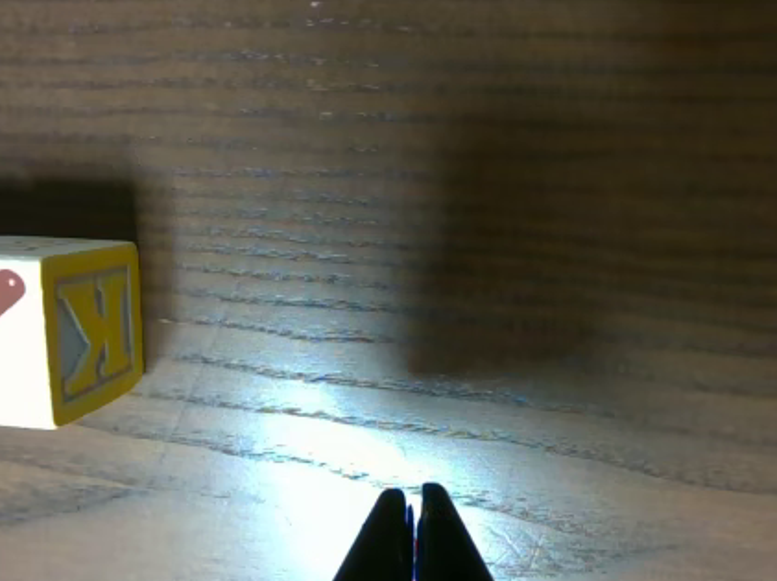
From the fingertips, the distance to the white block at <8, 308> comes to 3in.
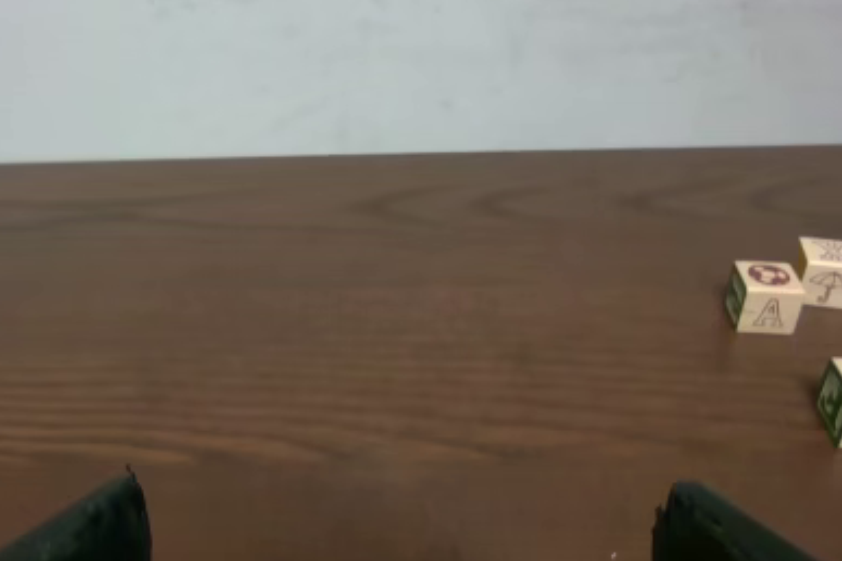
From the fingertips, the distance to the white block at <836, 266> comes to 15in.
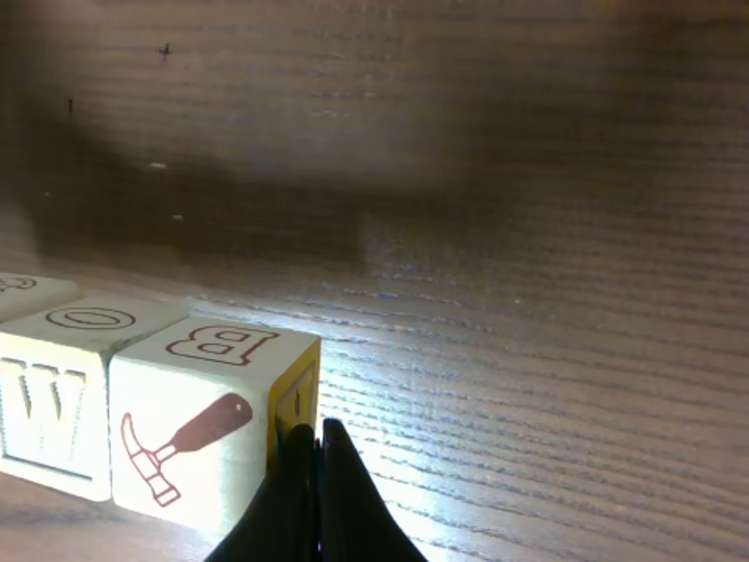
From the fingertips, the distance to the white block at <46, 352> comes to 2in.
